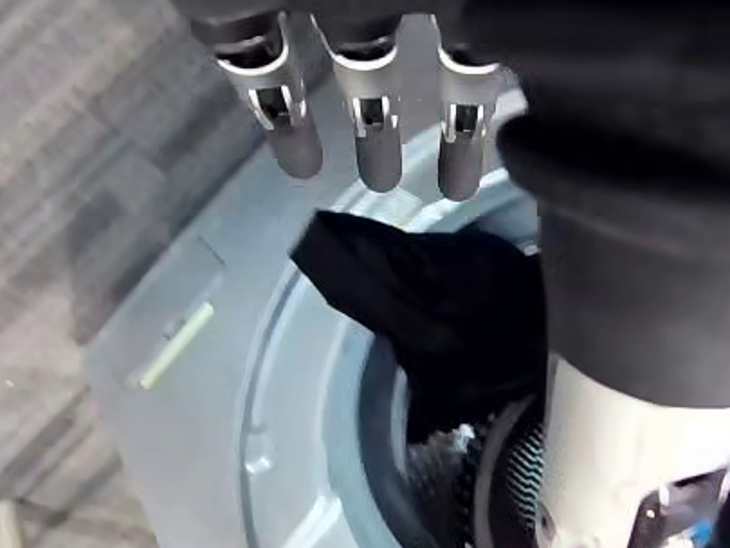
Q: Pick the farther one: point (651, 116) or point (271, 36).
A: Point (271, 36)
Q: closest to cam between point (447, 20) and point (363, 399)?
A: Point (447, 20)
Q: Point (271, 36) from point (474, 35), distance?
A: 5.1 cm
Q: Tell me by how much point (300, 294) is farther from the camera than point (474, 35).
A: 37.7 cm
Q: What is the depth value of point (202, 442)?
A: 41.8 cm
